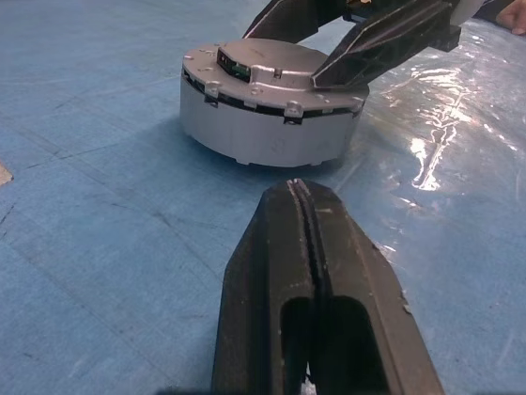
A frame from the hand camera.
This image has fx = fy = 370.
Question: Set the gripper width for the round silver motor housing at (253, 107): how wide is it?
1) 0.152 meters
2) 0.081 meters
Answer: 2

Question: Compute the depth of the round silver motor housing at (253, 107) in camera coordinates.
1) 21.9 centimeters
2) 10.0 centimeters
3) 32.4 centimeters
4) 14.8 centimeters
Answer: 4

